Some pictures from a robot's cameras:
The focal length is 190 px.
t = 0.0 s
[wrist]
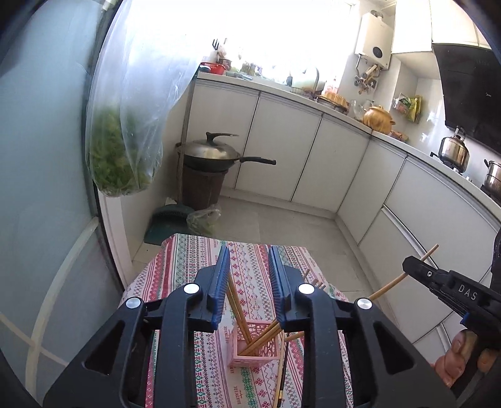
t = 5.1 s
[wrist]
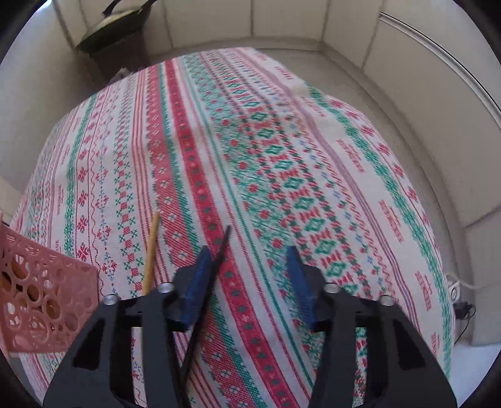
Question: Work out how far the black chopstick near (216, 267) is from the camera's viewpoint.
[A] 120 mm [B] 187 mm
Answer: A

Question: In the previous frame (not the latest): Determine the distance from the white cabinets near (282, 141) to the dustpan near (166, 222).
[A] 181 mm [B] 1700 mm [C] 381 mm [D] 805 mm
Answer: D

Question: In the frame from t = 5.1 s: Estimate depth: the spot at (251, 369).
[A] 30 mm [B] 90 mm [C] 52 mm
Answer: B

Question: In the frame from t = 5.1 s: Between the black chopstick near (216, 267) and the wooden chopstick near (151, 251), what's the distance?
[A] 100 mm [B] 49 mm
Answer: B

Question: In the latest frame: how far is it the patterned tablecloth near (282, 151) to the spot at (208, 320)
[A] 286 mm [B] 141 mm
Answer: B

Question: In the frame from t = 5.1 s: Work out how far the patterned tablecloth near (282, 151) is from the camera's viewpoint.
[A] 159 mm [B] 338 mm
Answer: A

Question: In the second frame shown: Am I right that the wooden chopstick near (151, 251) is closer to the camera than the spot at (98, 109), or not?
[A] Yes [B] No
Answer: A

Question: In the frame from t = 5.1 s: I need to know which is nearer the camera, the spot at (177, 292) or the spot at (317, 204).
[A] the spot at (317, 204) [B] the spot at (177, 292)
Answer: B

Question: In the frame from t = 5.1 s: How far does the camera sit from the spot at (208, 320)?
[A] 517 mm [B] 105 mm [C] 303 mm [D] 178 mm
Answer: B

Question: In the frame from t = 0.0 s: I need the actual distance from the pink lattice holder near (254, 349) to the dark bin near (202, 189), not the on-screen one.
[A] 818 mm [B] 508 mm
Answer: A

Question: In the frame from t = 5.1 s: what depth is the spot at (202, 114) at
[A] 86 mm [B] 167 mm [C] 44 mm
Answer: B

